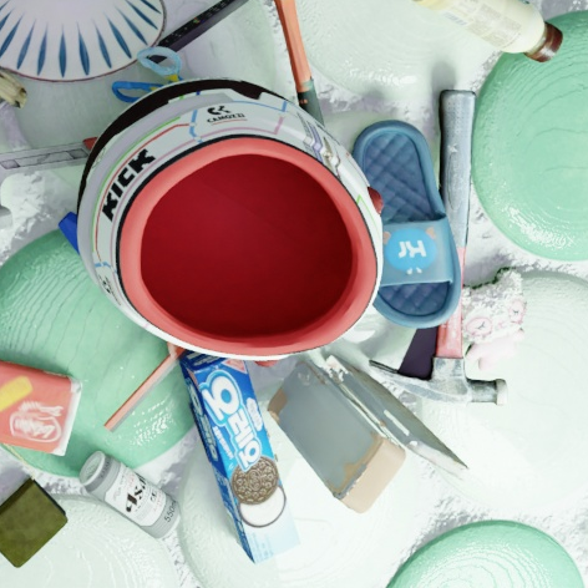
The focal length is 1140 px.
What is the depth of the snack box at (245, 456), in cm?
117.4
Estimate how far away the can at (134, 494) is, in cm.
116.3
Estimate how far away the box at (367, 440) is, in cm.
111.3
